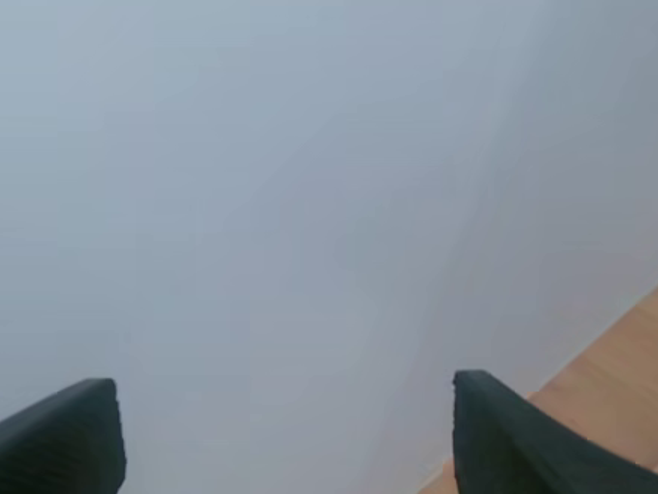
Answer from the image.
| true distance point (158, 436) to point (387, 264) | 21.7 cm. |
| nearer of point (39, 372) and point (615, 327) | Point (39, 372). |
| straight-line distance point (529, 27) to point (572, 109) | 8.5 cm. |
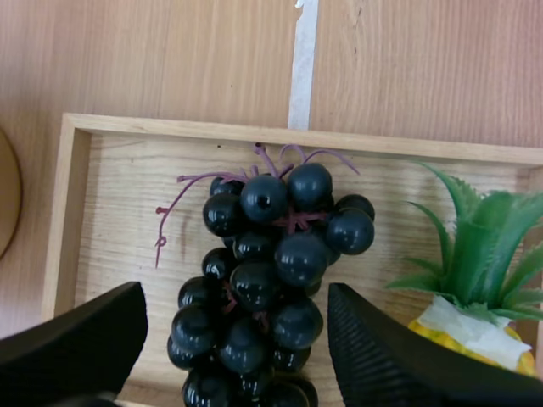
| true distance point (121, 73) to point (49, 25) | 6.1 cm. |
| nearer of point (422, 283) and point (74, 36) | Point (422, 283). |
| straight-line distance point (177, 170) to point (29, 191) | 10.6 cm. |
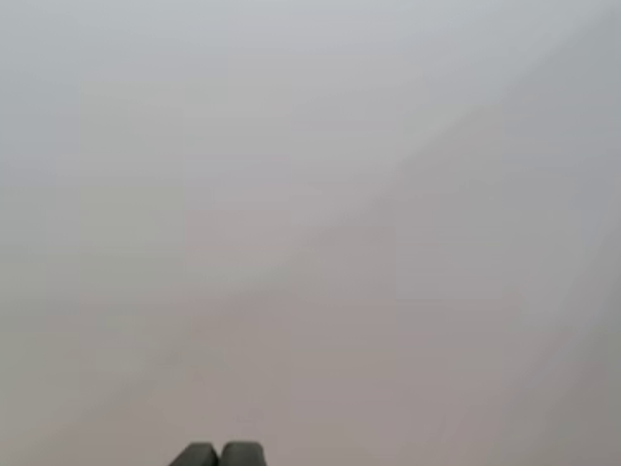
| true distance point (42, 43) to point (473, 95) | 35.0 cm. |
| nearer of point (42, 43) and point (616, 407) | Point (42, 43). |
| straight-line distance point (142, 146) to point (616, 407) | 50.1 cm. |
